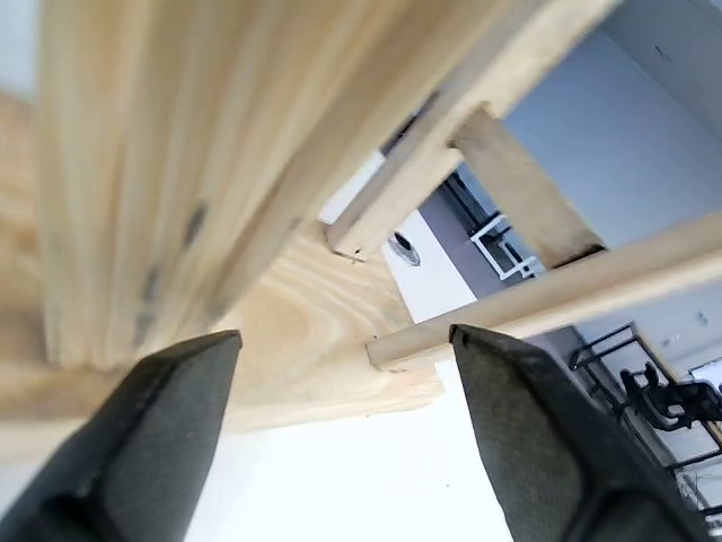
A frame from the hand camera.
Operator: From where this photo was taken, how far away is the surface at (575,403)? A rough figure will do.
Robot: Approx. 6 centimeters
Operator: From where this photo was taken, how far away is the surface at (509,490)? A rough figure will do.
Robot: Approx. 7 centimeters
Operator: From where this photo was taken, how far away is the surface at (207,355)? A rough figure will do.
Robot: Approx. 8 centimeters
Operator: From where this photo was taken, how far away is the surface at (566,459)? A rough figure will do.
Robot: Approx. 6 centimeters
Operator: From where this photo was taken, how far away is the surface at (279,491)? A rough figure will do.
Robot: Approx. 16 centimeters
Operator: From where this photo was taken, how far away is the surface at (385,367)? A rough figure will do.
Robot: Approx. 24 centimeters
